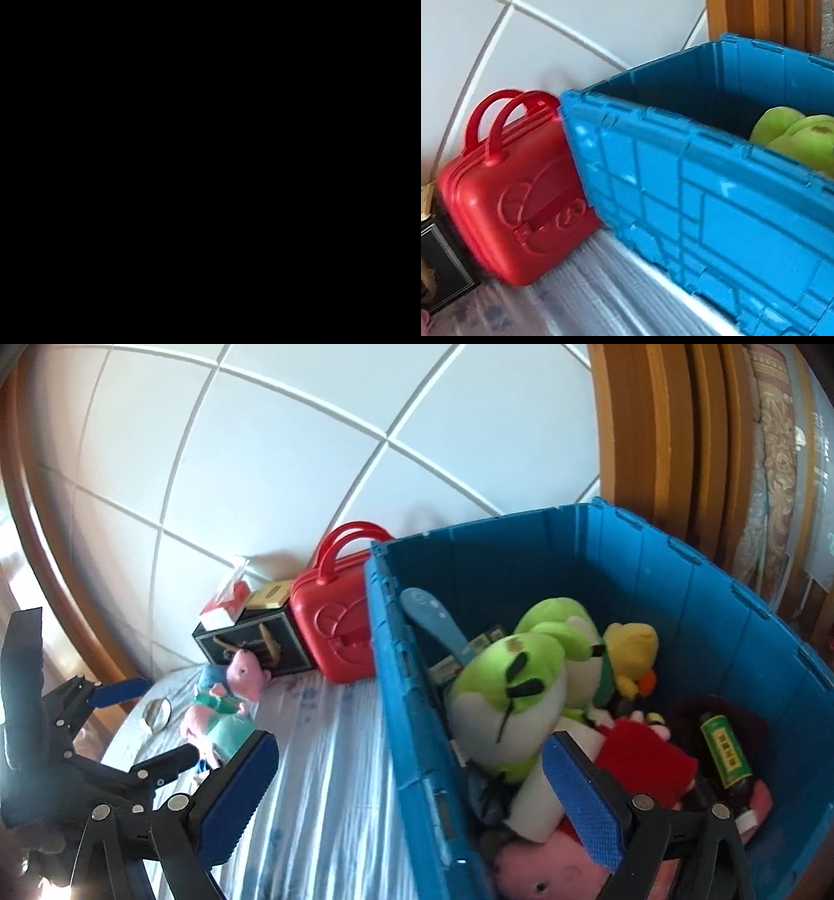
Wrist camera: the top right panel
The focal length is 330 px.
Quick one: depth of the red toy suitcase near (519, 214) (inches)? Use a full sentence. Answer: The depth of the red toy suitcase near (519, 214) is 17.9 inches.
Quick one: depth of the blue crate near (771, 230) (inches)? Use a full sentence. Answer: The depth of the blue crate near (771, 230) is 9.9 inches.
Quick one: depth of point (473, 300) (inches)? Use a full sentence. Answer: The depth of point (473, 300) is 20.3 inches.
